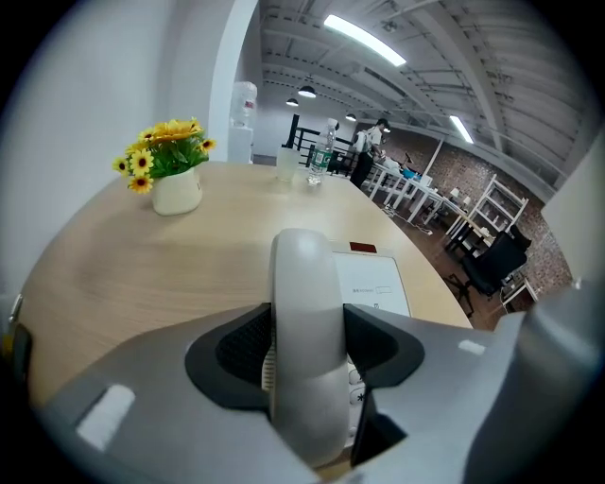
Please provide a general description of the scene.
A gripper holds a pale telephone handset above a light-coloured table, on which a potted arrangement of yellow flowers and a clear bottle also stand. Beyond the table is an open office-like room with desks, a black chair, shelving and a person standing in the background.
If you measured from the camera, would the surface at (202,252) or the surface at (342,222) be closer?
the surface at (202,252)
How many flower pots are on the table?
There is one flower pot on the table.
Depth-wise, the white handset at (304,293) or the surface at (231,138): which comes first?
the white handset at (304,293)
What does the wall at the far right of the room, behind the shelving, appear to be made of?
Brick
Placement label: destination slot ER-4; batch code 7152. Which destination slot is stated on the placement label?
ER-4
